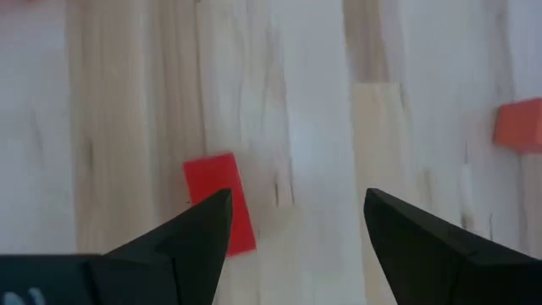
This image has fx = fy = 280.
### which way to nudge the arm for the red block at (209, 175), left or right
left

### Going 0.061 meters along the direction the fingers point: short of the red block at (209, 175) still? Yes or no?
no

